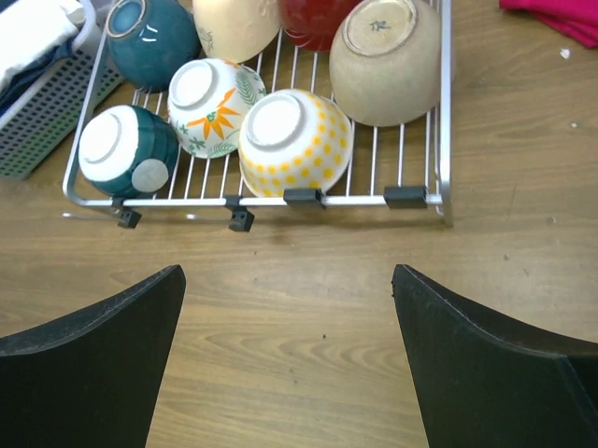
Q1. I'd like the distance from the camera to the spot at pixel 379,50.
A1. ~289 mm

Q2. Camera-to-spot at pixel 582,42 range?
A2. ~332 mm

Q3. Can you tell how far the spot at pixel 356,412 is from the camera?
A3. ~330 mm

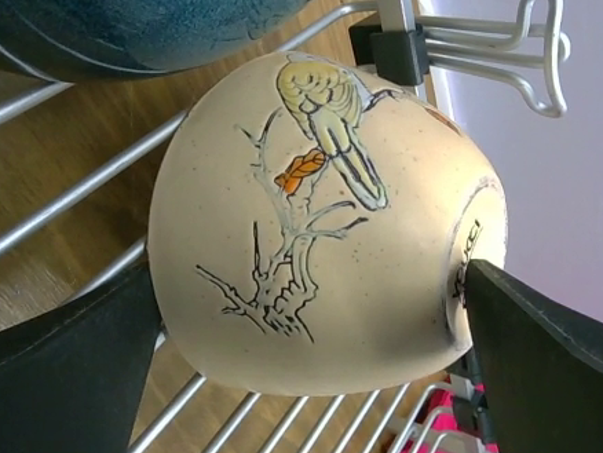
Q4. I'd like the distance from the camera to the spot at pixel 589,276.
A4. ~431 mm

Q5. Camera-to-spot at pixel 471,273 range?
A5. ~135 mm

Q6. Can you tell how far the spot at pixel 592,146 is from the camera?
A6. ~355 mm

